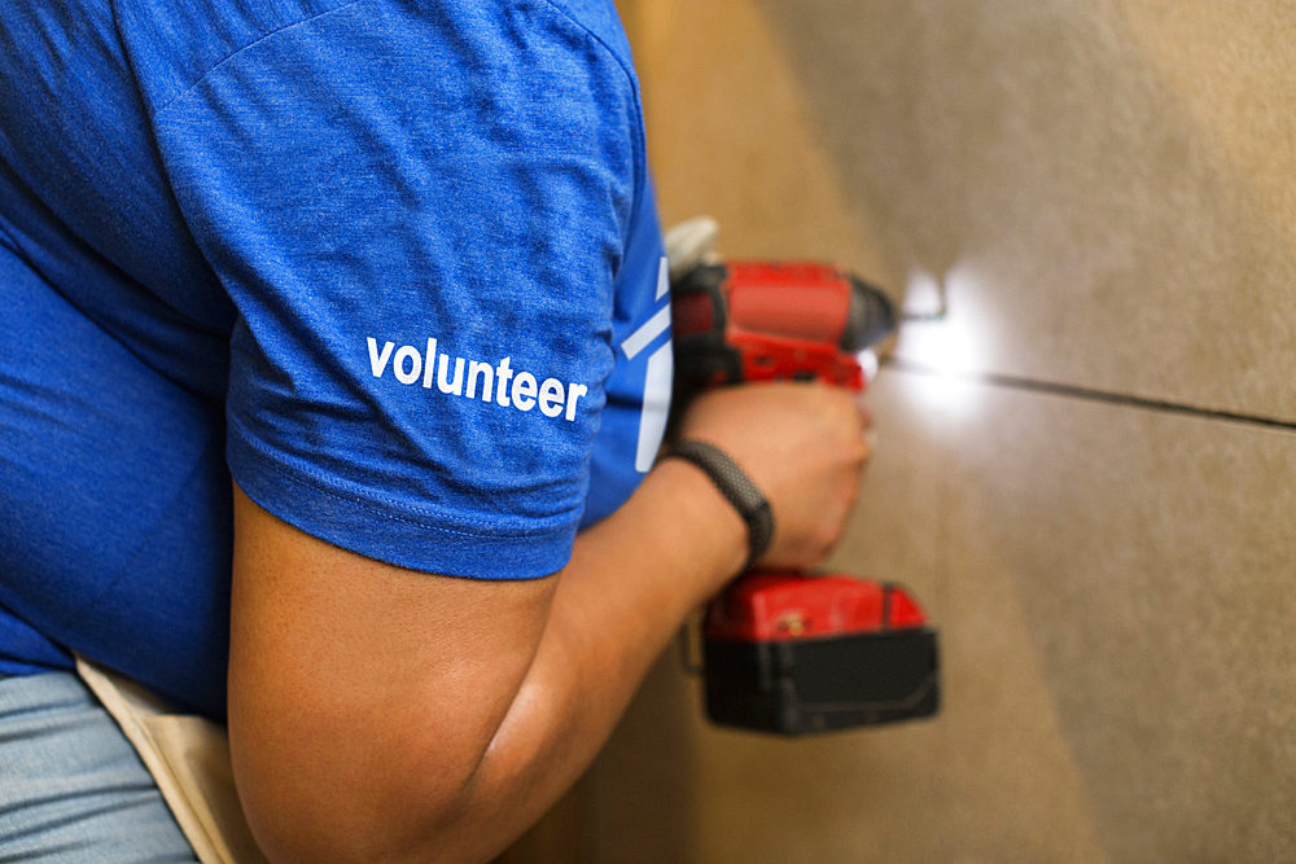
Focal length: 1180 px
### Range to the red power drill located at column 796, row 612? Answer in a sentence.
Its depth is about 546 mm.

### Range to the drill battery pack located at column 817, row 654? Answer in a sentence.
Its depth is about 536 mm.

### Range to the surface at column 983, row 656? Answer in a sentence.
Its depth is about 628 mm.

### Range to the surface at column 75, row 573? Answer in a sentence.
Its depth is about 384 mm.

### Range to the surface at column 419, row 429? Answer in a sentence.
Its depth is about 330 mm.

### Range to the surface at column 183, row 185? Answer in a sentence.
Its depth is about 324 mm.

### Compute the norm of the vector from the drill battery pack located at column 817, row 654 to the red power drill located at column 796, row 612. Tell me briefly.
~22 mm

